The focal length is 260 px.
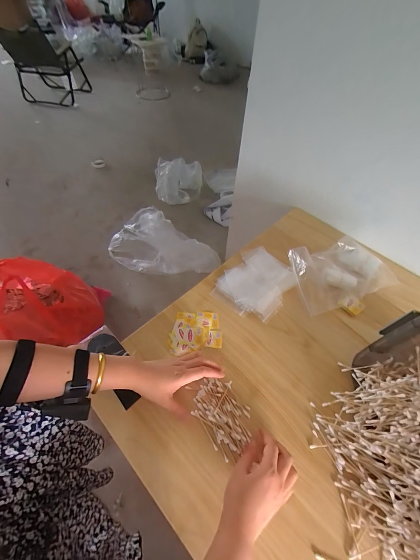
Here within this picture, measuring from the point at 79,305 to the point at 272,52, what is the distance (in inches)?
37.02

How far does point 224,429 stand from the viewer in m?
0.442

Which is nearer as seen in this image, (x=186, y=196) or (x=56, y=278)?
(x=56, y=278)

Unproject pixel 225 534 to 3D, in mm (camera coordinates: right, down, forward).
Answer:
(19, 312, 307)

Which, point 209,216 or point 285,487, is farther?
point 209,216

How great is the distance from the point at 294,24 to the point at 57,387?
0.900 metres

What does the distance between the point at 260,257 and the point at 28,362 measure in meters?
0.522

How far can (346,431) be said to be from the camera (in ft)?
1.462

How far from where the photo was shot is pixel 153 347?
21.36 inches

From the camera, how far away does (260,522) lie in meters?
0.328

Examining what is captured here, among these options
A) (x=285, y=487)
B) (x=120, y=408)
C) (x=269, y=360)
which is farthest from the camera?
(x=269, y=360)

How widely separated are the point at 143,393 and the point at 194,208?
1.256 meters

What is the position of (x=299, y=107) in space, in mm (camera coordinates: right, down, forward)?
(284, -544, 815)

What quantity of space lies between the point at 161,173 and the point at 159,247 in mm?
502

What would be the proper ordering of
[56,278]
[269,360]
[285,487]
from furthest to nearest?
[56,278]
[269,360]
[285,487]

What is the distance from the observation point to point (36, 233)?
150.1cm

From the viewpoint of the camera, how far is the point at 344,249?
66.4 cm

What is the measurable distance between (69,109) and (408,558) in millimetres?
3087

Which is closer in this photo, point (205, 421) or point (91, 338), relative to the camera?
point (205, 421)

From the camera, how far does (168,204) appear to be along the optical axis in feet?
5.008

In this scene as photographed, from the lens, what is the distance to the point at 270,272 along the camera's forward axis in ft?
2.077

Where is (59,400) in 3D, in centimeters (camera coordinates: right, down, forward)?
(-23.3, 18.7, 39.3)

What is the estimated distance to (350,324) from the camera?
58.1cm
